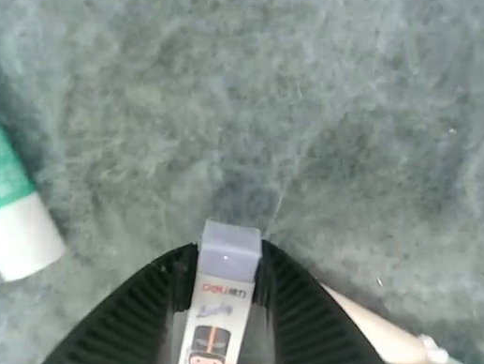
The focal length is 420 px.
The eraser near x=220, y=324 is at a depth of 0.12 m.
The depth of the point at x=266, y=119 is 0.12 m.
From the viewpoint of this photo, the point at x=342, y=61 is 0.12 m away.
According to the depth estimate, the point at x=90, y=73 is 0.12 m from the camera.
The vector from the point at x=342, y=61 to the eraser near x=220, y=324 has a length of 0.08 m.
